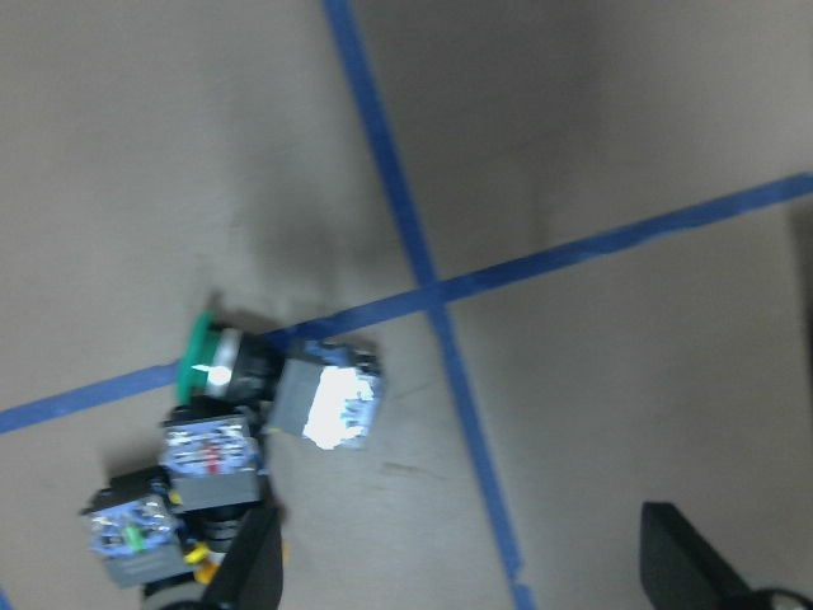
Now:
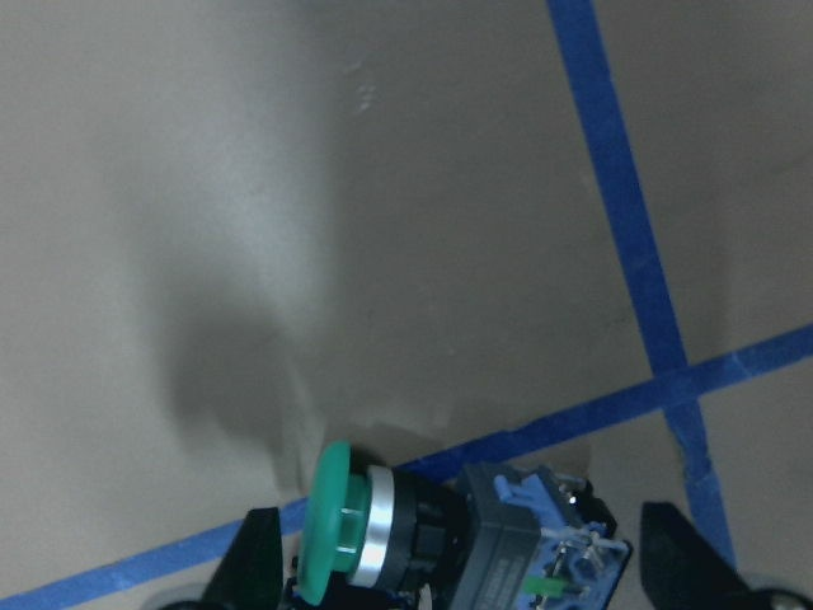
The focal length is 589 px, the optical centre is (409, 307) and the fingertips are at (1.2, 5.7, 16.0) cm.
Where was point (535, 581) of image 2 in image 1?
[323, 397]
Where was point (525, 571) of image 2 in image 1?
[316, 390]
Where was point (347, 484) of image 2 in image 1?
[205, 334]
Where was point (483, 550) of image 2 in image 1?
[289, 375]
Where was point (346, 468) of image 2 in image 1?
[206, 325]
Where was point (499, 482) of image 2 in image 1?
[310, 343]
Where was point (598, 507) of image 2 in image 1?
[378, 366]
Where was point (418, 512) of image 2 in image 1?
[251, 351]
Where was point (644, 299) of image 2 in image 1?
[408, 235]
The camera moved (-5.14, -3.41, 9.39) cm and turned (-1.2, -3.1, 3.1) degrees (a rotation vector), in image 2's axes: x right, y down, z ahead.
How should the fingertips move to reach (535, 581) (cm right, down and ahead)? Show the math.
Same point in image 1: (323, 397)
Lens distortion: small
Corrected for the turn = (323, 397) rotated by (1.2, 3.1, -3.1) degrees = (360, 388)
Shift in y = 388 - 581 = -193 px
Pixels from centre = 388 - 307 = 81 px
Depth = (focal length · move down - pixels from centre · move ahead) / shift = (589 · (-3.41) - 81 · 9.39) / (-193) = (-2008.49 - 760.59) / (-193) = -2769.08 / (-193) = 14.3 cm
Right of the camera = (x - centre x) · depth / focal length = (535 - 409) · 14.3 / 589 = 3.1 cm
Down from the camera = (y - centre y) · depth / focal length = (581 - 307) · 14.3 / 589 = 6.7 cm
Offset = (right, down, depth) - fingertips = (3.1, 6.7, 14.3) - (1.2, 5.7, 16.0) = (1.9, 1.0, -1.7) cm
If I closed now, would that point be between the fingertips? yes
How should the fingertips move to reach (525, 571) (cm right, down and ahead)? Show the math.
Same point in image 1: (316, 390)
Lens distortion: small
Corrected for the turn = (316, 390) rotated by (1.2, 3.1, -3.1) degrees = (353, 381)
Shift in y = 381 - 571 = -190 px
Pixels from centre = 381 - 307 = 74 px
Depth = (focal length · move down - pixels from centre · move ahead) / shift = (589 · (-3.41) - 74 · 9.39) / (-190) = (-2008.49 - 694.86) / (-190) = -2703.35 / (-190) = 14.2 cm
Right of the camera = (x - centre x) · depth / focal length = (525 - 409) · 14.2 / 589 = 2.8 cm
Down from the camera = (y - centre y) · depth / focal length = (571 - 307) · 14.2 / 589 = 6.4 cm
Offset = (right, down, depth) - fingertips = (2.8, 6.4, 14.2) - (1.2, 5.7, 16.0) = (1.6, 0.7, -1.8) cm
If I closed now, would that point be between the fingertips? yes
